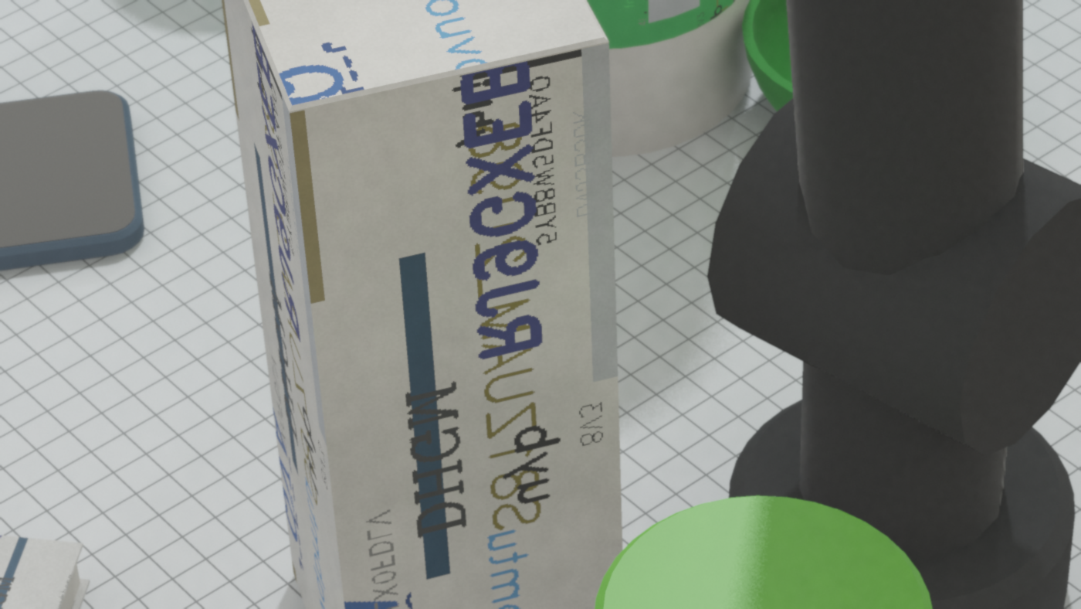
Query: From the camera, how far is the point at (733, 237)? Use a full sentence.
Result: The image puts the point at (733, 237) at a depth of 747 mm.
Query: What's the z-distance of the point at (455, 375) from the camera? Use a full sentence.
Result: Looking through the camera, the point at (455, 375) is about 715 mm away.
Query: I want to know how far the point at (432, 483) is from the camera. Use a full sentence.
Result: The distance between the camera and the point at (432, 483) comes out to 734 mm.
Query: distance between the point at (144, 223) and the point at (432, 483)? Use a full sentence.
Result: The point at (144, 223) and the point at (432, 483) are 235 mm apart.
